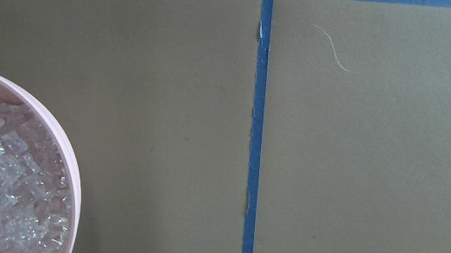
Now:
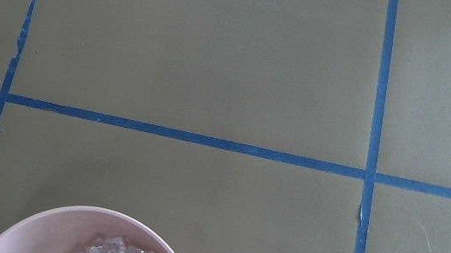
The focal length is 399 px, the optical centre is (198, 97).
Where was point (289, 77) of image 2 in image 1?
out of view
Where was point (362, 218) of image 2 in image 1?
[262, 36]
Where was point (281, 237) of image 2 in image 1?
[175, 70]
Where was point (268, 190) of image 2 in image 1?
[155, 21]
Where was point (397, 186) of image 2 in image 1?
out of view
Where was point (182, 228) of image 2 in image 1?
[63, 78]
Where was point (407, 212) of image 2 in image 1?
[311, 23]
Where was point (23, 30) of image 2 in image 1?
out of view
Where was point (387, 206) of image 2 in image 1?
[289, 19]
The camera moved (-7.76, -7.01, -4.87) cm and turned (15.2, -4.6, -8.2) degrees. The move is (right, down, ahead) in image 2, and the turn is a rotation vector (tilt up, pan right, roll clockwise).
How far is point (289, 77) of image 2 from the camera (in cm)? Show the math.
In image 1: out of view, so can't triangulate
Depth by eye ≈ 43.3 cm
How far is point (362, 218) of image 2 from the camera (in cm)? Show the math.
In image 1: (262, 36)
Lens distortion: small
Without the rotation = (262, 36) rotated by (-15.2, 4.6, 8.2) degrees = (296, 154)
Disparity in x = 296 − 362 = -66 px
Pixels from centre = 296 − 198 = 98 px
Depth = (focal length × move right − pixels from centre × move ahead) ÷ disparity = (399 × (-7.76) − 98 × (-4.87)) ÷ (-66) = (-3096.24 − (-477.26)) ÷ (-66) = -2618.98 ÷ (-66) = 39.7 cm
